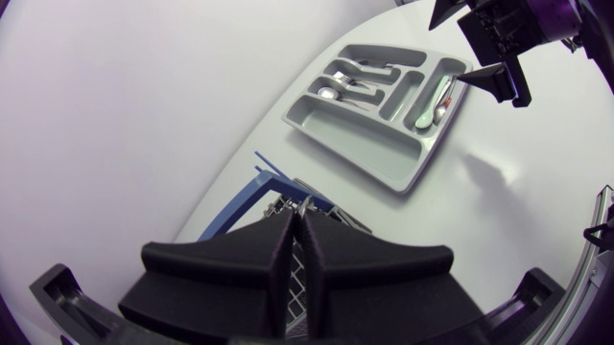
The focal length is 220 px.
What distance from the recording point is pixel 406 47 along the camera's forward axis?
38.4 centimetres

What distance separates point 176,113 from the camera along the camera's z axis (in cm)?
60.3

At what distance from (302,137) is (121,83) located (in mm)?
578

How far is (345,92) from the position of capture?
49.1 centimetres

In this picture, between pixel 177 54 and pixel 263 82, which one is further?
pixel 263 82

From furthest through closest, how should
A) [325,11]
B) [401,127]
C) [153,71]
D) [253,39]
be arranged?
[325,11] > [253,39] > [153,71] > [401,127]

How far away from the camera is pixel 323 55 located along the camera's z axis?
71.1 cm

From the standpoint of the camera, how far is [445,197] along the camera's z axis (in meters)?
0.248

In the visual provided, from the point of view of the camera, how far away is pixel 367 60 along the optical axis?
0.517 m

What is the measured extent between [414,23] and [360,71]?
26.4 centimetres

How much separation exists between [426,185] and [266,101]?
23.63 inches

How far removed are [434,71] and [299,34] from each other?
0.537 m

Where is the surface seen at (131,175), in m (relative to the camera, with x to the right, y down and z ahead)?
(-0.568, 0.067, 0.584)

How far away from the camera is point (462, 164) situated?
25.0 cm

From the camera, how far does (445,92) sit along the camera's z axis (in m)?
0.318

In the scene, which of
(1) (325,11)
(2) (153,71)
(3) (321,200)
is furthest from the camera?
(1) (325,11)

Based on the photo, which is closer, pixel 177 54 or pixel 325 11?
pixel 177 54

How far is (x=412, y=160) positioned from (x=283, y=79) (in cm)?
56.3

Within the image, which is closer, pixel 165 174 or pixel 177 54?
pixel 177 54

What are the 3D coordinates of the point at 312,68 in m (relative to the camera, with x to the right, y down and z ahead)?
(0.049, -0.304, 0.709)

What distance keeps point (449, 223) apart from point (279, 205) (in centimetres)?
23.5

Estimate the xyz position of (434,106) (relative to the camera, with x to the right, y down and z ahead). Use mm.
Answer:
(237, -86, 320)

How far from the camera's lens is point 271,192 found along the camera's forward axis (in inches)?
19.80
